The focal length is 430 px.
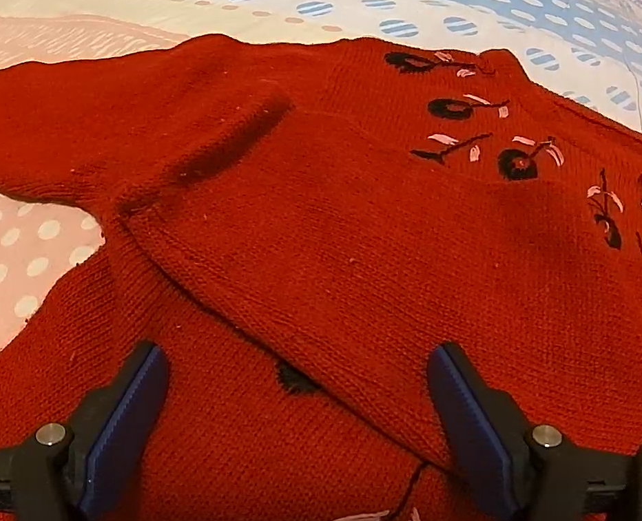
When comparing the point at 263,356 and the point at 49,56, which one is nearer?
the point at 263,356

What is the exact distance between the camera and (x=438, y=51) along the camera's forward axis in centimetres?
24.3

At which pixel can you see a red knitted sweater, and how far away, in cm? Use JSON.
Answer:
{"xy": [360, 230], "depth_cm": 13.7}

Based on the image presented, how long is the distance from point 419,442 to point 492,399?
2.3cm

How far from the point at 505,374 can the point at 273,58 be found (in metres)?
0.212

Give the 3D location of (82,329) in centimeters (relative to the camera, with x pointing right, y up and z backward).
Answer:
(-7.0, -2.1, -11.1)

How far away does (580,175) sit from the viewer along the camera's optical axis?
183mm

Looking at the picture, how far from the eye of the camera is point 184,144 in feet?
0.527

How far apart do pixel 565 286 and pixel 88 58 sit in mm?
322

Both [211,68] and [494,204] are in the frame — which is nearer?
[494,204]

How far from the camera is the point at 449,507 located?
0.087 metres

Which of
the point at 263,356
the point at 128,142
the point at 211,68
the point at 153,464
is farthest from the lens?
the point at 211,68

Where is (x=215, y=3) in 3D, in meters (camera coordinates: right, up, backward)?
(-0.088, 0.222, -0.313)

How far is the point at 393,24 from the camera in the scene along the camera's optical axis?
0.289 m

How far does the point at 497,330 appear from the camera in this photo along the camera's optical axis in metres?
0.118

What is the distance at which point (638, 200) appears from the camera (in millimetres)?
175

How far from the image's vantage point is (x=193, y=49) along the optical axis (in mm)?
234

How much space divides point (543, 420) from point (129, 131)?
204mm
